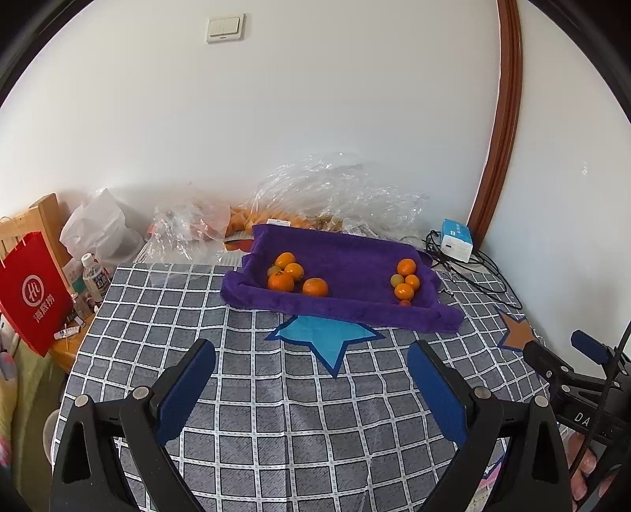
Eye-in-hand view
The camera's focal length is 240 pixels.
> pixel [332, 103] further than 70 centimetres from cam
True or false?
false
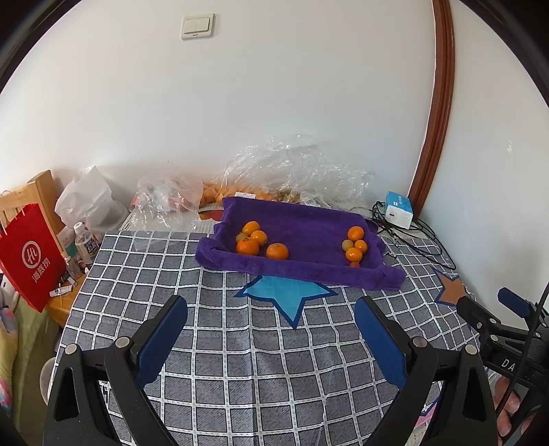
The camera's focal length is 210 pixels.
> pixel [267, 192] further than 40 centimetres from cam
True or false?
true
